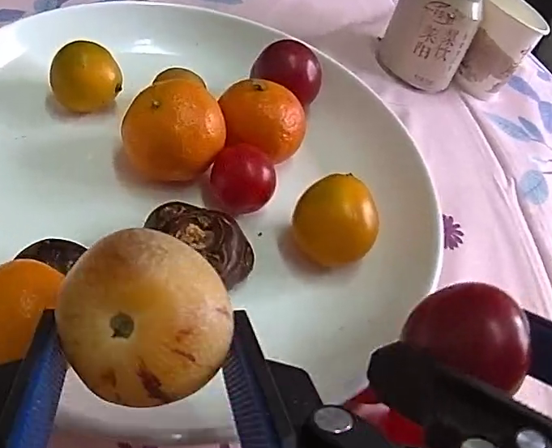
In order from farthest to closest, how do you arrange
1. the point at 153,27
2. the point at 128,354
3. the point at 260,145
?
the point at 153,27
the point at 260,145
the point at 128,354

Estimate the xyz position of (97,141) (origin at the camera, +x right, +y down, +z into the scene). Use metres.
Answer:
(-0.088, -0.041, 0.234)

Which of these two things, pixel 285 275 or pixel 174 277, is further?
pixel 285 275

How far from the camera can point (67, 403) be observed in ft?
0.44

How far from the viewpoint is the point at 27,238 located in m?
0.19

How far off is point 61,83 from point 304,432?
0.21 m

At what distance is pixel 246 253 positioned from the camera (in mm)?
196

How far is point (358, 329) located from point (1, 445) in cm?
15.1

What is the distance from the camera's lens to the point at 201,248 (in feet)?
0.60

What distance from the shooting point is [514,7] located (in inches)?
14.34

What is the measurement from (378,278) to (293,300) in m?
0.04

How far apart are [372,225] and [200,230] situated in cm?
7.3

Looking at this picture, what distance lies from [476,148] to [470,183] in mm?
43

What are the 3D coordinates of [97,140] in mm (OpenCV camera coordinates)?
(-88, -42, 234)

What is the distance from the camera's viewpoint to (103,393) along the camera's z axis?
9.8cm

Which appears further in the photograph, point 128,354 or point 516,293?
point 516,293

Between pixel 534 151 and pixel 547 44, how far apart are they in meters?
1.29

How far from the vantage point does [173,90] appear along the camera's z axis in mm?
207

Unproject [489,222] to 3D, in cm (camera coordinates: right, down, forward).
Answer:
(13.9, 0.0, 30.0)

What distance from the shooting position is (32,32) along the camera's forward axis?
0.787ft

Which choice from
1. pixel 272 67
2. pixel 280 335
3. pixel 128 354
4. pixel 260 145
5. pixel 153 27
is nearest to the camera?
pixel 128 354

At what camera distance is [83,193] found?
0.21 m

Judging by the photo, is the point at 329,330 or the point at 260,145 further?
the point at 260,145
